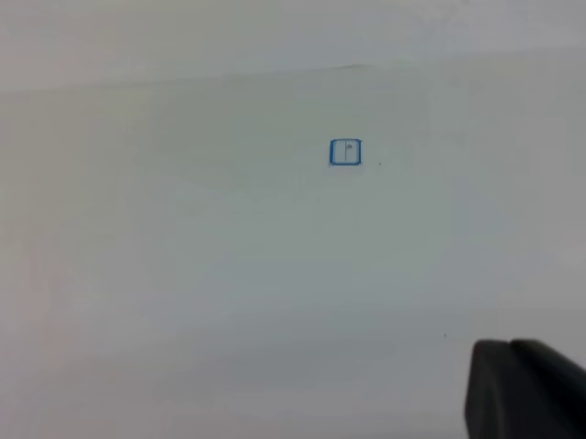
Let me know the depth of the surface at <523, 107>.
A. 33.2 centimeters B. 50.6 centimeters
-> B
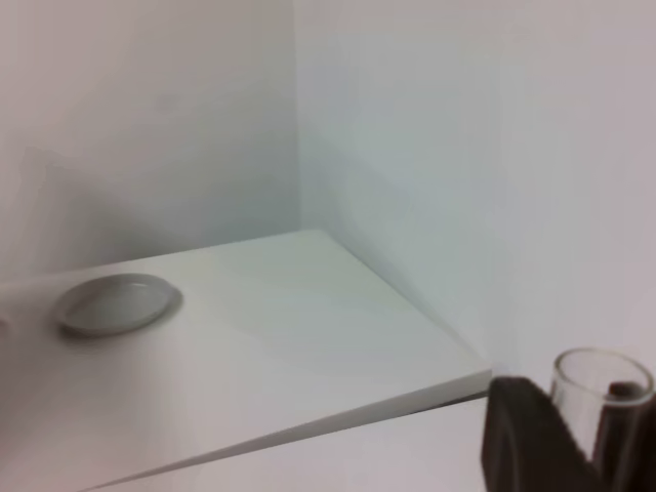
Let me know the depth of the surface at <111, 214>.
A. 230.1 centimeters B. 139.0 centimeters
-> B
